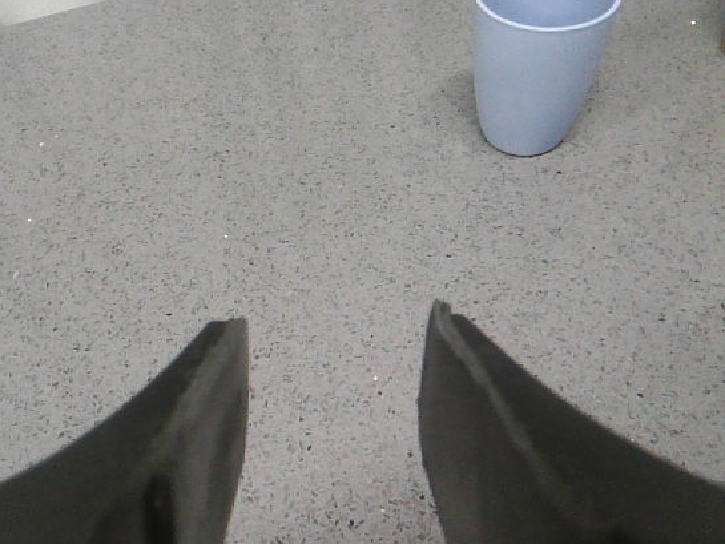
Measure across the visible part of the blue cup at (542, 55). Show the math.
Real size: about 7.2 cm
Opposite edges: (474, 32), (595, 73)
Size in the image = sqrt((595 - 474)^2 + (73 - 32)^2) = 128 px
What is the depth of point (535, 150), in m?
0.418
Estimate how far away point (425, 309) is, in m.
0.358
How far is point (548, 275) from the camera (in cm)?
36.5
